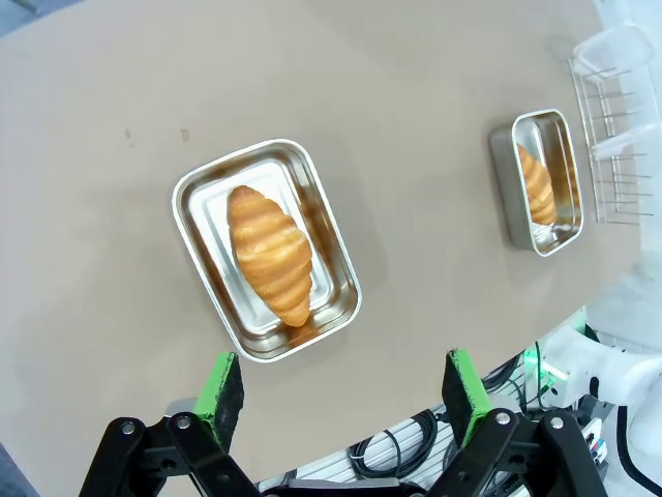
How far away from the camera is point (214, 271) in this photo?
1.163 ft

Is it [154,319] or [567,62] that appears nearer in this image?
[154,319]

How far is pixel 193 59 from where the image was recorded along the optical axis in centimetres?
32.0

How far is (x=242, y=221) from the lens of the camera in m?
0.328

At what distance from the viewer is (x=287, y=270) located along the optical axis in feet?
1.102

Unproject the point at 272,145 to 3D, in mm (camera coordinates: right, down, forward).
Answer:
(-50, -92, 307)

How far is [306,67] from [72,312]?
348 mm

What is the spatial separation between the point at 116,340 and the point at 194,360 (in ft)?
0.282

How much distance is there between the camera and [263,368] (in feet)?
1.272

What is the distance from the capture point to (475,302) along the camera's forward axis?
47.3 centimetres

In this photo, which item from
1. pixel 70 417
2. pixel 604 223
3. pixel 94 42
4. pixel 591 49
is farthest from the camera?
pixel 604 223

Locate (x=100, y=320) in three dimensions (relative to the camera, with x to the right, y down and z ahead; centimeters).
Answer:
(-23.1, 6.7, 32.3)

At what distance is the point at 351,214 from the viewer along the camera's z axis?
39.7 centimetres

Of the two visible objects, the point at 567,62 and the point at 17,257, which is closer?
the point at 17,257

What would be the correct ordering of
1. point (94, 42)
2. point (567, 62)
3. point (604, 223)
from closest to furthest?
point (94, 42)
point (567, 62)
point (604, 223)

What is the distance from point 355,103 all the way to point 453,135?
0.438ft

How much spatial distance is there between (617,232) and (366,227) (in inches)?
22.01

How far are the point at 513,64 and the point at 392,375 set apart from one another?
1.519 feet

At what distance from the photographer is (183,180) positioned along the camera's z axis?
0.285 m

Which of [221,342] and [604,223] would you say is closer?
[221,342]

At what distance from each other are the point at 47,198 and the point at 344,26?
1.187ft

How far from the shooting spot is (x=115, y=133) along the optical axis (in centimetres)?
30.5

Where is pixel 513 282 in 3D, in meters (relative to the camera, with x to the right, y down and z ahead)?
(0.261, 0.041, 0.494)
